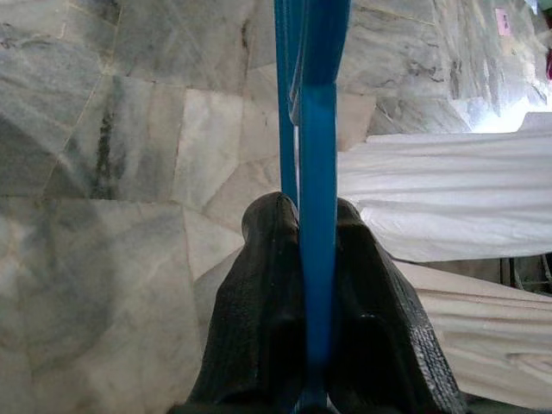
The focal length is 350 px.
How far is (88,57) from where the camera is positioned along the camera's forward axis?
71.8 centimetres

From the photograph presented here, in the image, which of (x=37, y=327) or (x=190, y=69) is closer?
(x=37, y=327)

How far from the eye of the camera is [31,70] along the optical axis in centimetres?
66.2

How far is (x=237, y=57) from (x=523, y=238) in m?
0.75

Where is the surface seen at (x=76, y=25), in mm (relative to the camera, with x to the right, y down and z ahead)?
(-404, -364, 709)

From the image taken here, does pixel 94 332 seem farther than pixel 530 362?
Yes

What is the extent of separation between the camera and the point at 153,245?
77.0 centimetres

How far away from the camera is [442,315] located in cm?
60.0

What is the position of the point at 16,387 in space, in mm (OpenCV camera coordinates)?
(-468, 330, 639)

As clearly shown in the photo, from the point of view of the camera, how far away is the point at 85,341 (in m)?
0.70

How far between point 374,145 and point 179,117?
0.47 meters

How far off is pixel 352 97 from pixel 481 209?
0.67 metres

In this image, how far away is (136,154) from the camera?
760 millimetres

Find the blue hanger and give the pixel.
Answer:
(318, 173)

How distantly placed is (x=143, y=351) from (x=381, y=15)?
1.29 metres

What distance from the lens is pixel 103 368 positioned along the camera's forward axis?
2.337 ft

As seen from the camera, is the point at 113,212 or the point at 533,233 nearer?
the point at 533,233

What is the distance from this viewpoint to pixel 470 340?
1.926 ft
